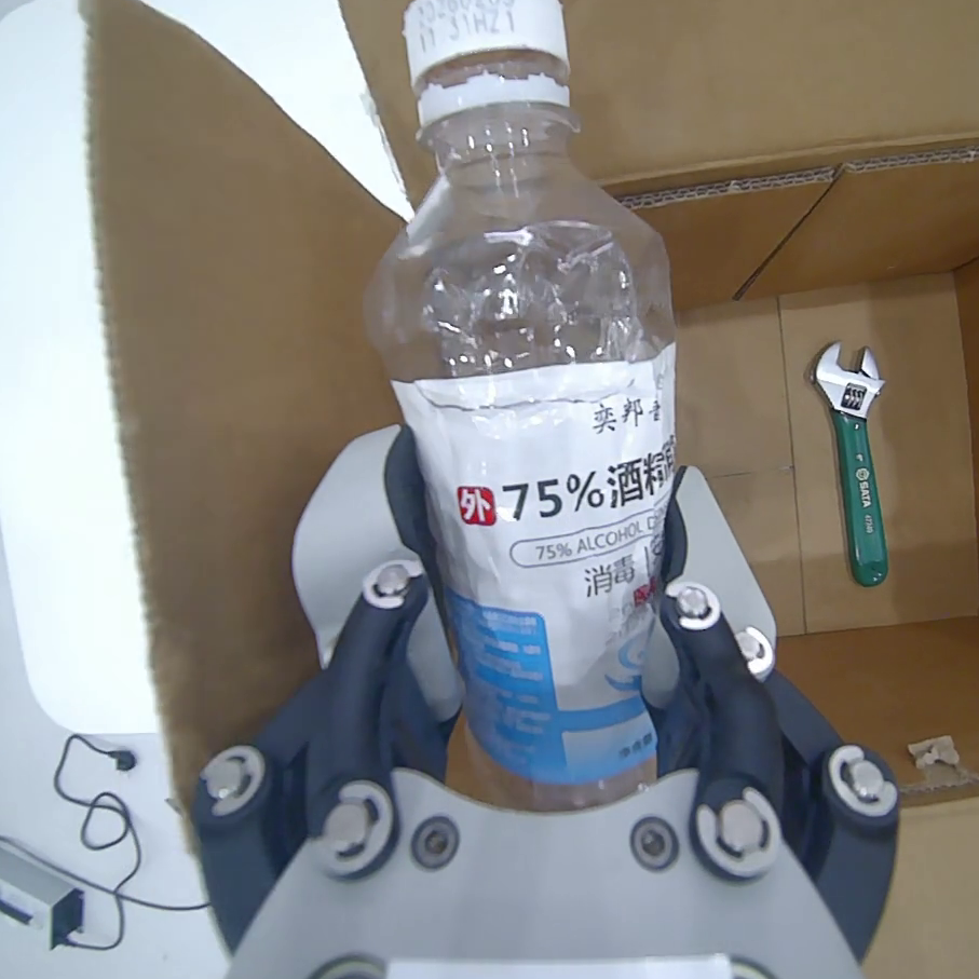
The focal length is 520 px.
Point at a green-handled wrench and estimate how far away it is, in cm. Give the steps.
Location: (856, 470)
Edge pixels: (839, 343), (887, 575)
Apparent span = √((887 − 839)² + (575 − 343)²) = 237 px
Physical span ≈ 15.1 cm
Distance = focal length × physical span / apparent span = 520 × 15.1 / 237 = 33.1 cm
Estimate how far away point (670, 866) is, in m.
0.056
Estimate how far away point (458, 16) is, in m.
0.086
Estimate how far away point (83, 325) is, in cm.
36.6
